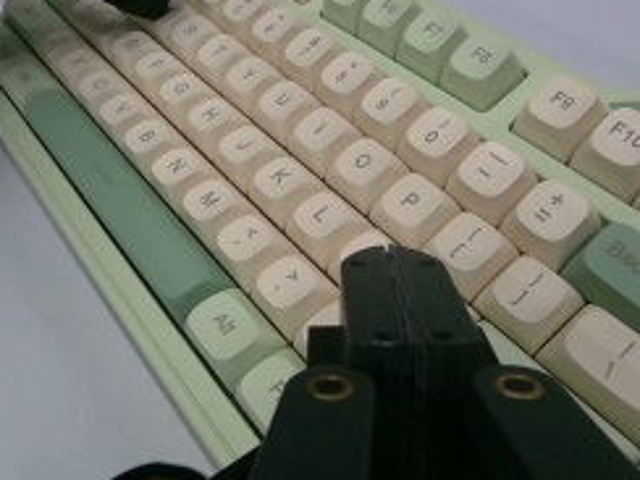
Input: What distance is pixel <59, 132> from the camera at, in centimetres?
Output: 19.6 centimetres.
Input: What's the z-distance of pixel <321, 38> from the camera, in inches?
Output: 7.2 inches.
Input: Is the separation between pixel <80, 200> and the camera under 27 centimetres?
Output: Yes.
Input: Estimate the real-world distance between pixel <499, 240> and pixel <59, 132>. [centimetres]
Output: 14.9 centimetres.
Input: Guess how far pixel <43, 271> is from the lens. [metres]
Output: 0.198 metres.
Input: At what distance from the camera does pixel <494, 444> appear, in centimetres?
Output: 6.0 centimetres.
